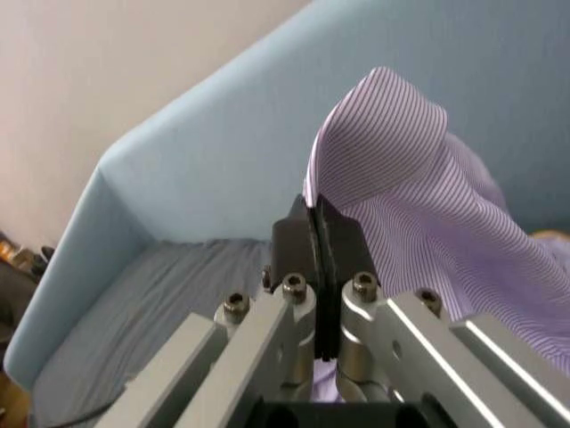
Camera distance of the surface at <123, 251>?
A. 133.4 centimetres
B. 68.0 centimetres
A. 133.4 centimetres
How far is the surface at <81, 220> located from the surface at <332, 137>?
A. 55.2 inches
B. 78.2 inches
A. 55.2 inches
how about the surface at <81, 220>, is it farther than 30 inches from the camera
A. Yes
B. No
A. Yes
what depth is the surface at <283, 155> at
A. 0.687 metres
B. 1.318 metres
A. 0.687 metres
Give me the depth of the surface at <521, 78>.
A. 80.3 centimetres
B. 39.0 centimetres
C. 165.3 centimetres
B. 39.0 centimetres
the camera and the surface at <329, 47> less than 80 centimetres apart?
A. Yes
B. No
A. Yes
